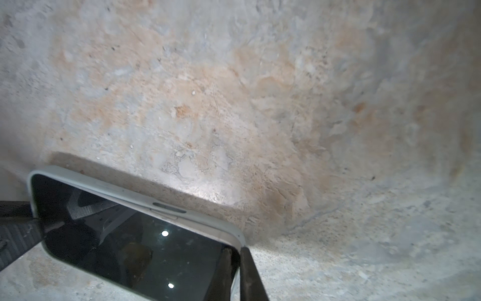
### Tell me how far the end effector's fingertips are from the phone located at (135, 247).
Approximately 2.6 inches.

